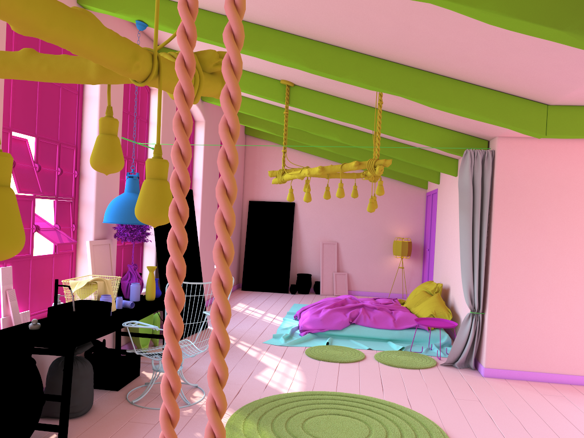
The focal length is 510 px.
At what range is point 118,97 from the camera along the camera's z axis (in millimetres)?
5948

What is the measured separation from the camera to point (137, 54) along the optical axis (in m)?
1.20

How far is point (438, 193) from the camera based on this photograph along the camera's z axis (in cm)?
1038

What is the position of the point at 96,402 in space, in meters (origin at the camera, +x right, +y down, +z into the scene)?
(-1.85, 1.68, 4.78)

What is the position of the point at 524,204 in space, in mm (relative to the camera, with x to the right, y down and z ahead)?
(2802, -246, 6098)

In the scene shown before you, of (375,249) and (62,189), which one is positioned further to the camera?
(375,249)

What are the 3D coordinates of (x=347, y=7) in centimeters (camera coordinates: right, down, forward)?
(41, -161, 375)

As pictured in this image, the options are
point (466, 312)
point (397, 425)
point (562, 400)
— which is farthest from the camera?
point (466, 312)

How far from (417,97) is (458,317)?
439cm

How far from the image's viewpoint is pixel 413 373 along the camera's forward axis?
616cm

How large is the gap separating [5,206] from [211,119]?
9.20 metres

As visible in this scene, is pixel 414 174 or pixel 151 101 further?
pixel 414 174

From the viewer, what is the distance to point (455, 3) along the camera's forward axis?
2.59 metres

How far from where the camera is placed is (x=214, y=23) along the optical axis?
482 cm

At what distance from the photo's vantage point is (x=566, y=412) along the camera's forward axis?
201 inches

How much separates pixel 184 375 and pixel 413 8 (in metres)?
4.38

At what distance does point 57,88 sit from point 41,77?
162 inches

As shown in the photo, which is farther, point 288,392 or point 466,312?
point 466,312

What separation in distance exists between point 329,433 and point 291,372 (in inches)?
71.7

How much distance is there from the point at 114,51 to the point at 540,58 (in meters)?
3.35

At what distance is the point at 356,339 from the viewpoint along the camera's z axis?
25.5 ft

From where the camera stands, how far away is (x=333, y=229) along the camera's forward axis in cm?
1240

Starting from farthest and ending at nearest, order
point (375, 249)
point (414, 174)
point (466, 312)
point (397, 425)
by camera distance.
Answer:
1. point (375, 249)
2. point (414, 174)
3. point (466, 312)
4. point (397, 425)
